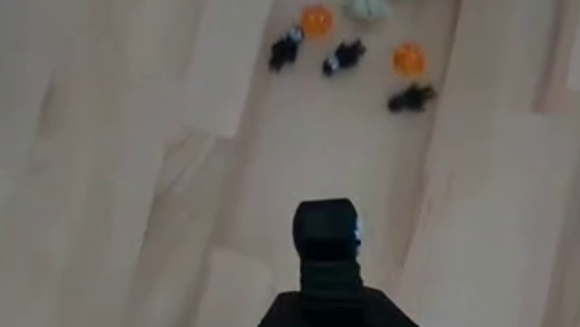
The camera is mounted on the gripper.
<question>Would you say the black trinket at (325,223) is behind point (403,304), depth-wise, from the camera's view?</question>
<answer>No.</answer>
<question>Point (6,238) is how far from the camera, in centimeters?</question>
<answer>Approx. 39.2 cm.</answer>
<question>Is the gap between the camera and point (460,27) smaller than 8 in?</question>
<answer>No.</answer>
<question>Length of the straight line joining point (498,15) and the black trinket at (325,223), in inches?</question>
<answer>Approx. 16.2 in.</answer>
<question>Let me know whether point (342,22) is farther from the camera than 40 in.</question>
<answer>No.</answer>
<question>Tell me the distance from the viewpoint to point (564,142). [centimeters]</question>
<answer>Approx. 45.5 cm.</answer>
